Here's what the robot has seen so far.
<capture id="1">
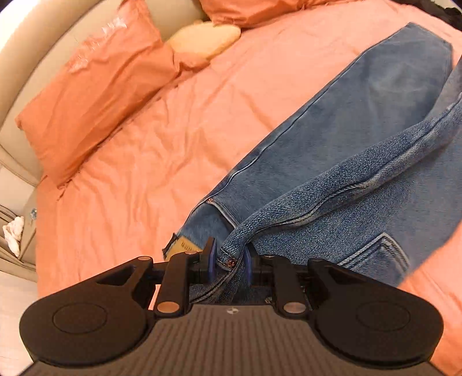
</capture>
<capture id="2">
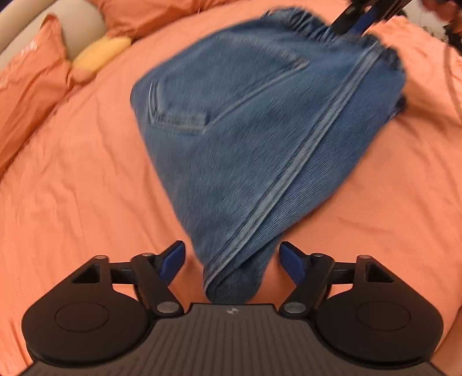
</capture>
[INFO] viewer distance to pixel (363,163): 7 inches.
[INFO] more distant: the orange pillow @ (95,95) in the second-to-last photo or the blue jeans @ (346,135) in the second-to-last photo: The orange pillow.
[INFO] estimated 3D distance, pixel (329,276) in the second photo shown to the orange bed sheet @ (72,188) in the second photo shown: 13 inches.
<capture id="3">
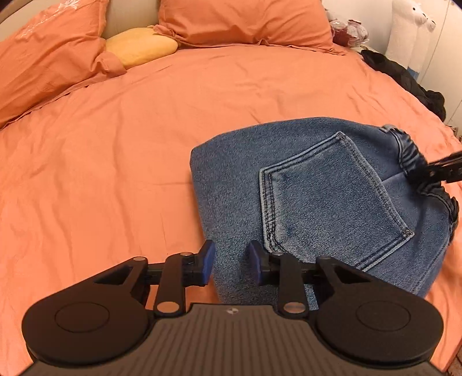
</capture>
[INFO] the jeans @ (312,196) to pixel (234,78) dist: 13 inches.
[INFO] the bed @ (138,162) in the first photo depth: 17 inches.
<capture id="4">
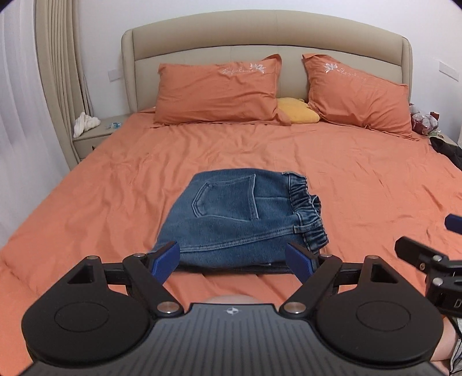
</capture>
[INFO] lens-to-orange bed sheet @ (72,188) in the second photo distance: 10 inches.
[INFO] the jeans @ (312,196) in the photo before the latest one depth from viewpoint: 7 inches.
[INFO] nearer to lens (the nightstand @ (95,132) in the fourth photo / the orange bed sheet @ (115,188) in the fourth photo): The orange bed sheet.
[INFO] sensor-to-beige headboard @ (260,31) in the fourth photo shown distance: 37 inches.
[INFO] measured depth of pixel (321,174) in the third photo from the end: 6 inches.
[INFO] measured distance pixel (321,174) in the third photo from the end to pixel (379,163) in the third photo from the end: 3 inches.
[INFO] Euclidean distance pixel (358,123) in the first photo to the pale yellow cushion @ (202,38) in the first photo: 20 inches.
